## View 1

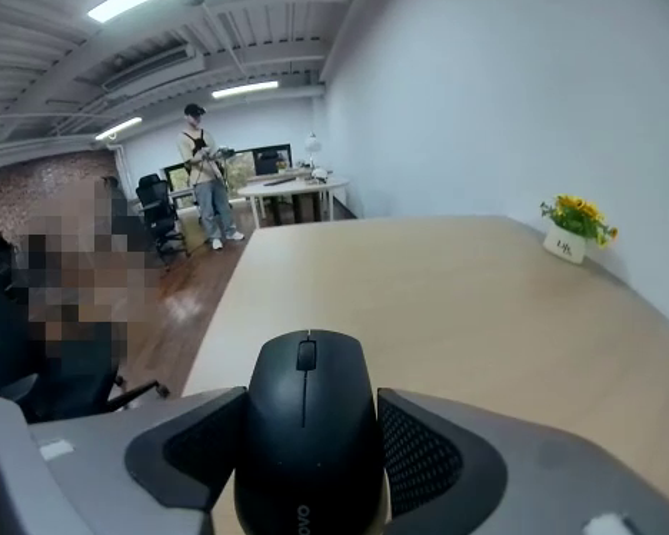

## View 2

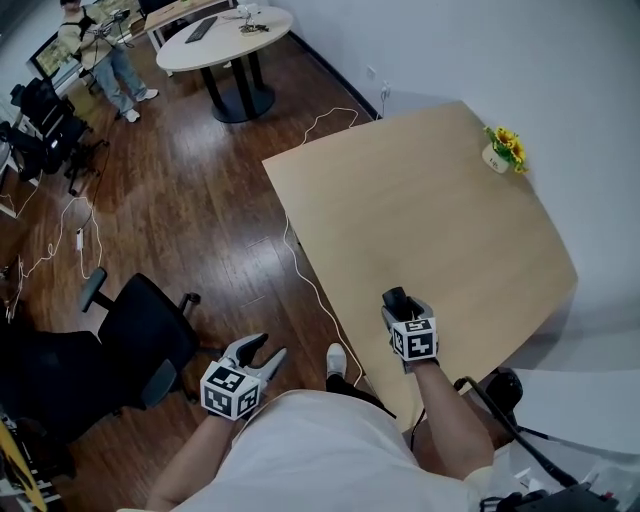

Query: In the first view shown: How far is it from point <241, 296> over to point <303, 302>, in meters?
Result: About 0.116 meters, straight-line.
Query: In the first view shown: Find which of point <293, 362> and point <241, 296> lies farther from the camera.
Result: Point <241, 296> is the more distant one.
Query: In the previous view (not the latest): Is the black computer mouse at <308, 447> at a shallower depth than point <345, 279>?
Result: Yes
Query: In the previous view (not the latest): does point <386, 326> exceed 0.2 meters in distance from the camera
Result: Yes
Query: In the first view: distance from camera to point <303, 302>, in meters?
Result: Somewhere near 0.332 meters.
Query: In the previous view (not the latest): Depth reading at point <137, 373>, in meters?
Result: Roughly 0.949 meters from the viewpoint.
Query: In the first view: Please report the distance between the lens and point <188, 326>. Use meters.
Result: Point <188, 326> sits about 1.356 meters away.
